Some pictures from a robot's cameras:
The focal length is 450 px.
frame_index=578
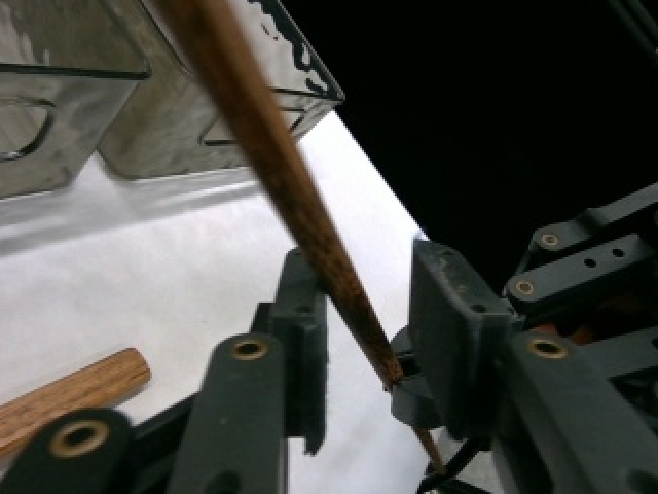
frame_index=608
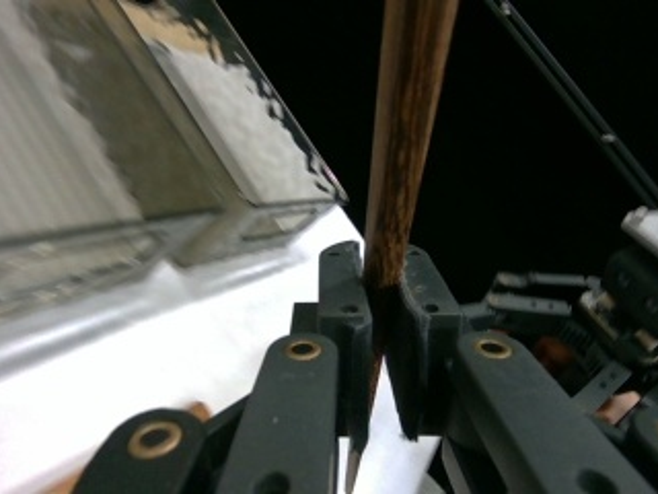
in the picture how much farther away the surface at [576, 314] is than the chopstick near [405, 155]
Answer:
18.3 cm
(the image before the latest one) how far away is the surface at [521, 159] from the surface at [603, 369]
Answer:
103.4 cm
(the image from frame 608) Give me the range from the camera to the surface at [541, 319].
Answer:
24.8 cm
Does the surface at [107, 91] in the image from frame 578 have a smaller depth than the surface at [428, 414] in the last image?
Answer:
no
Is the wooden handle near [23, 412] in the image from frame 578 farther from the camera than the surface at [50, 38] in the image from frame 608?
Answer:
no
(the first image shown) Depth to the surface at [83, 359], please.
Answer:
17.7 cm
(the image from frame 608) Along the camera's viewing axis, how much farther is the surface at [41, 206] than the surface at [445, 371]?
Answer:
17.6 cm
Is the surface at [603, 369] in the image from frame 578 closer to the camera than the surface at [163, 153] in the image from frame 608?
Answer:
yes
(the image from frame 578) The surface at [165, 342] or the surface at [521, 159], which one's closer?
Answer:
the surface at [165, 342]
